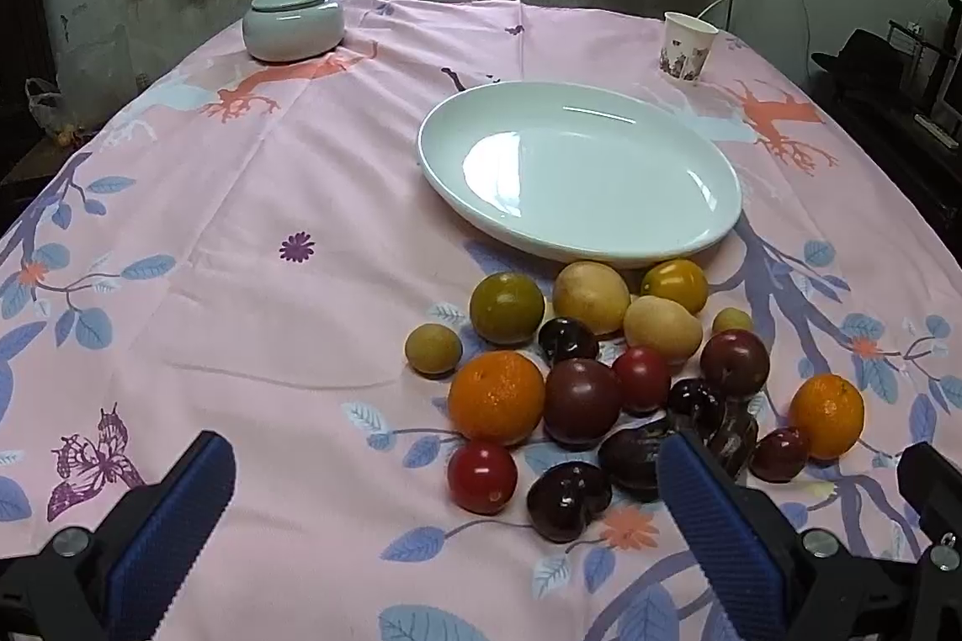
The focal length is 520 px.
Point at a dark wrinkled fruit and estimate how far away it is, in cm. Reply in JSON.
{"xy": [562, 338], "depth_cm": 25.8}
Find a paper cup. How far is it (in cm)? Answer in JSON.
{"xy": [688, 38], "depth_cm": 52.8}
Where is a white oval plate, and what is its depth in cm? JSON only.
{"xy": [562, 171], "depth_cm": 40.3}
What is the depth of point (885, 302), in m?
0.300
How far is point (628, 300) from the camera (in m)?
0.277
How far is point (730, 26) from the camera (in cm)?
112.4
